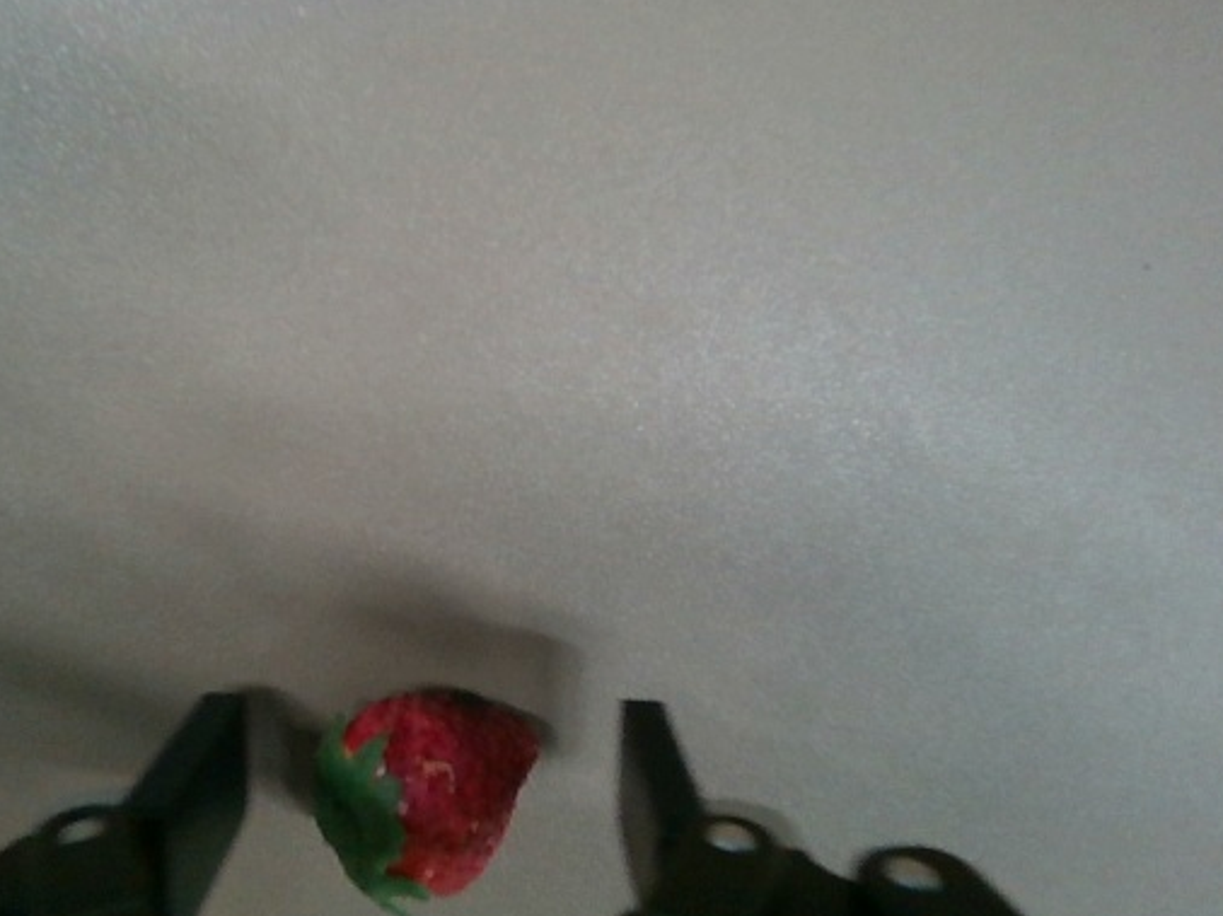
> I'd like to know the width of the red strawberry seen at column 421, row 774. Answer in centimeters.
About 3.0 centimeters, judging by the image.
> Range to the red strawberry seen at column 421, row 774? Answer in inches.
The depth is 5.4 inches.
